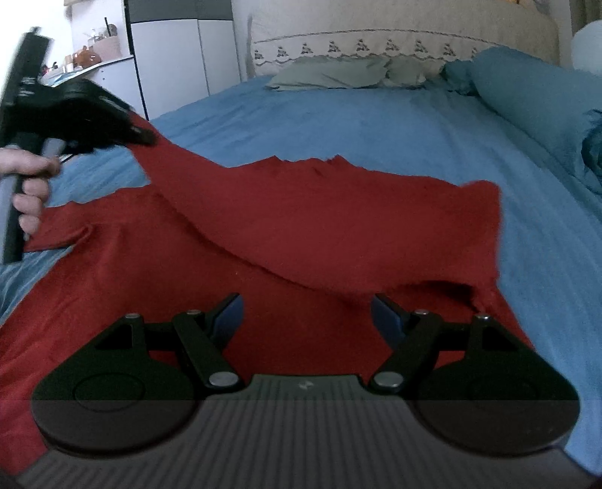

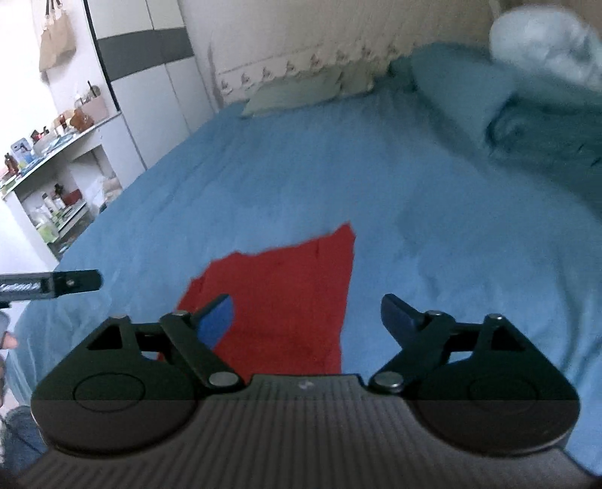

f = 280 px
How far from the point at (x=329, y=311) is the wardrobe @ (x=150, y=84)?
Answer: 166.4 centimeters
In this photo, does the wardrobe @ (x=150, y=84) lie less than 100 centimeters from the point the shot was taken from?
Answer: no
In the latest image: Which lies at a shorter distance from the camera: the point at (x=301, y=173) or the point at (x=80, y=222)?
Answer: the point at (x=301, y=173)
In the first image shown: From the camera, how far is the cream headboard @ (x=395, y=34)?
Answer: 114.5 centimeters
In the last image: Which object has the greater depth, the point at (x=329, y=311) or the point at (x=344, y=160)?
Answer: the point at (x=344, y=160)
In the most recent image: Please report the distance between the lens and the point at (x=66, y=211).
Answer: 108.6 centimeters
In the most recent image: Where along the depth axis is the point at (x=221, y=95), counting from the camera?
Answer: 176.9 centimeters
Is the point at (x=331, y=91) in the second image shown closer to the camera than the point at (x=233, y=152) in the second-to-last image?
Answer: no
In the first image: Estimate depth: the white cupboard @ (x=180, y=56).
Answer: 112.3 centimeters
